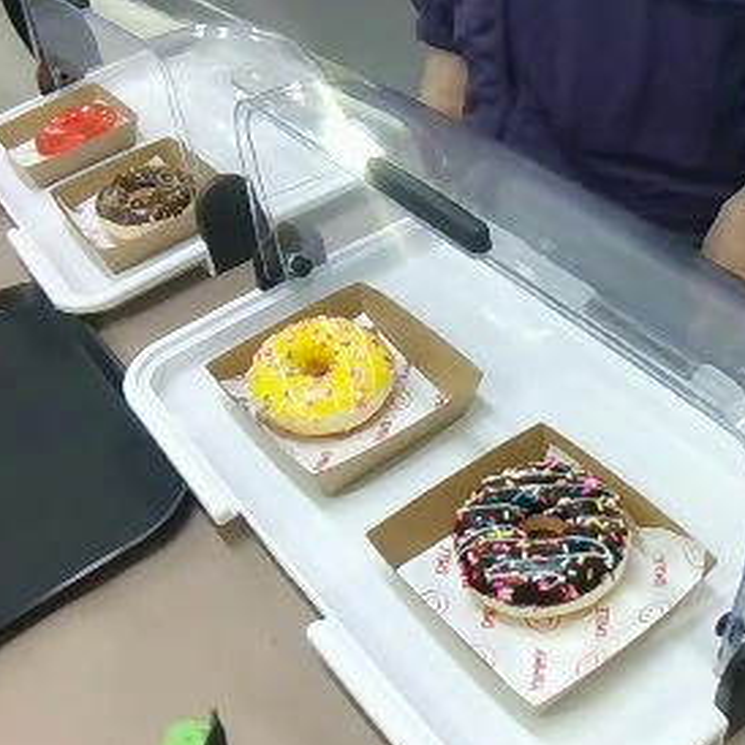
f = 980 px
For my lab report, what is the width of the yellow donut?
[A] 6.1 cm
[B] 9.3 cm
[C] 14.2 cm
[B]
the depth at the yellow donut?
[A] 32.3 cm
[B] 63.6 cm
[B]
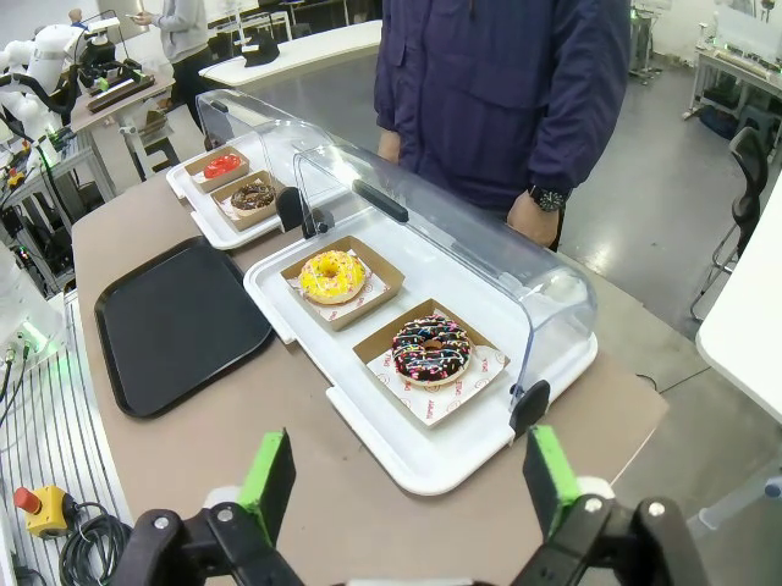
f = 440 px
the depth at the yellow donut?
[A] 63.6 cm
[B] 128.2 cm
[A]
